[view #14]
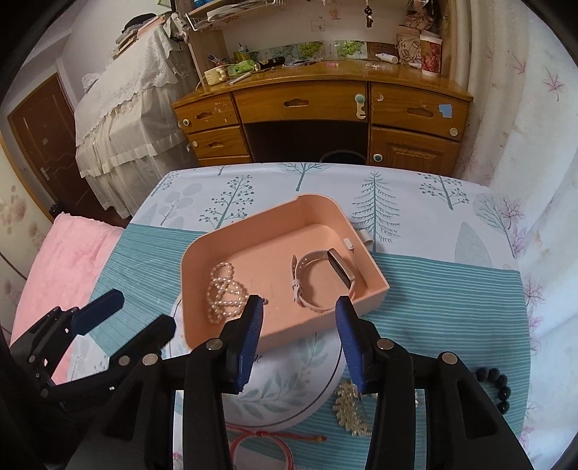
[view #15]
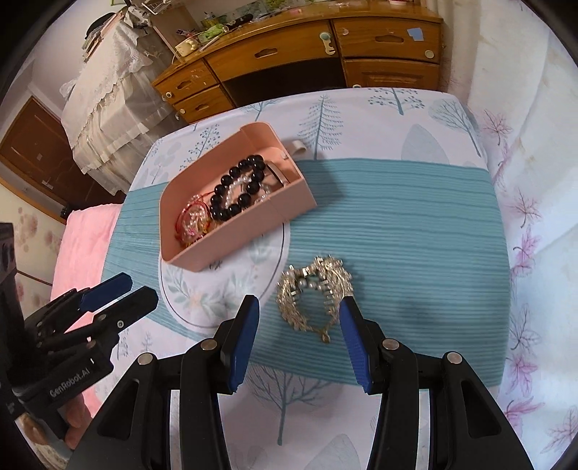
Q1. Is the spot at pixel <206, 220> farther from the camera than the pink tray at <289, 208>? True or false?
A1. True

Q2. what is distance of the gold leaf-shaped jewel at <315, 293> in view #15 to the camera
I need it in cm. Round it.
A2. About 20 centimeters.

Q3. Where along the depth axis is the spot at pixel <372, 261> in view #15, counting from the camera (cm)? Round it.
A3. 19 centimeters from the camera.

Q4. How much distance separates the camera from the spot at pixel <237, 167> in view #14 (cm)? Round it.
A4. Its depth is about 38 centimeters.

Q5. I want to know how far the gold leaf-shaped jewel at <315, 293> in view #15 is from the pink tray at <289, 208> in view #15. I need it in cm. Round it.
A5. Looks like 8 centimeters.

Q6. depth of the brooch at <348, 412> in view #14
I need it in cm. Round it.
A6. 14 centimeters, roughly.

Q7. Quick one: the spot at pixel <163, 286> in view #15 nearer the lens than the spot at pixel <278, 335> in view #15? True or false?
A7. False

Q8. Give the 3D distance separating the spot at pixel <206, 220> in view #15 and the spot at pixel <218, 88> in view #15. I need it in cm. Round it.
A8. Somewhere around 83 centimeters.

